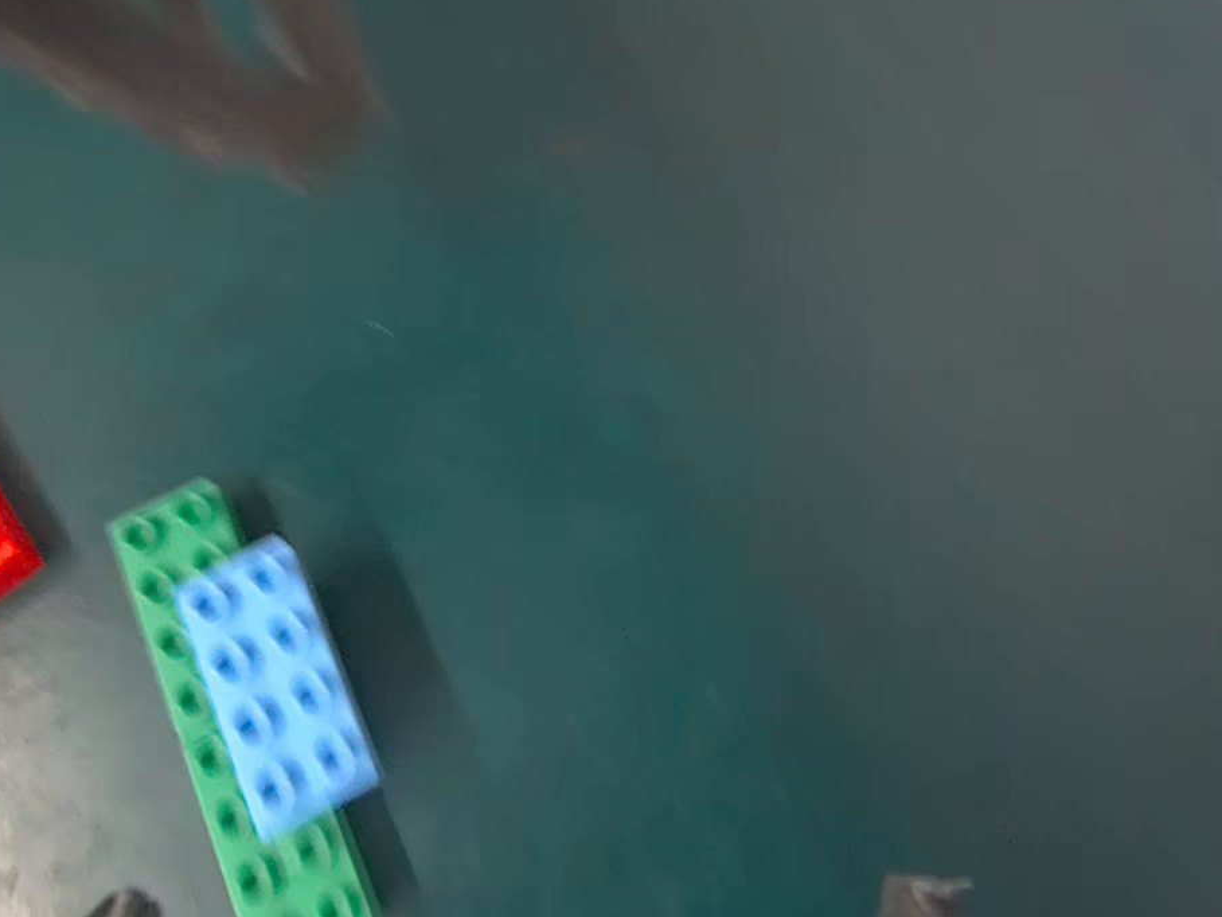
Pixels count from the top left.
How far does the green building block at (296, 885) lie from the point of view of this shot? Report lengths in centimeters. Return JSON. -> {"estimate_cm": 25.1}
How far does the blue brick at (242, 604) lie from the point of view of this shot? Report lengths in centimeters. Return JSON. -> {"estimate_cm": 25.4}
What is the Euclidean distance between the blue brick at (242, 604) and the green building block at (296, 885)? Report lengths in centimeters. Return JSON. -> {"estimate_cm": 7.4}
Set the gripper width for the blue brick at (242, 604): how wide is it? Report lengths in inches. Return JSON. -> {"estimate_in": 1.3}
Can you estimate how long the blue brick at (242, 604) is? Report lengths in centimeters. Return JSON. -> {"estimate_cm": 7.0}
